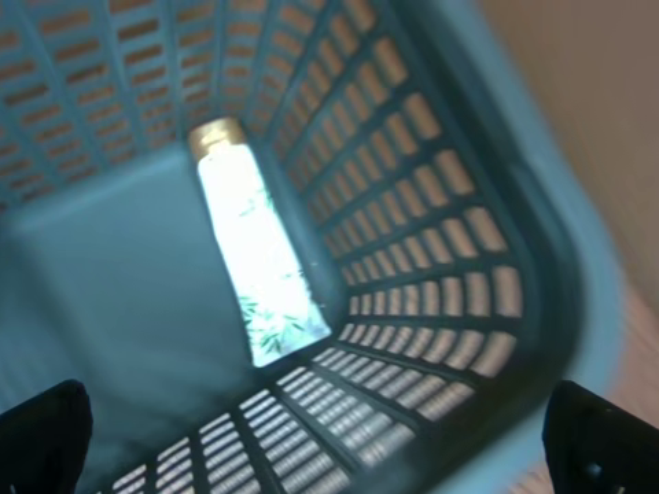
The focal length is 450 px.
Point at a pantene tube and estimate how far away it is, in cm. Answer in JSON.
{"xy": [284, 323], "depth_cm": 38.6}
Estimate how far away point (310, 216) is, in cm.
41.5
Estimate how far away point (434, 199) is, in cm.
25.8
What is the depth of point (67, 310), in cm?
36.7
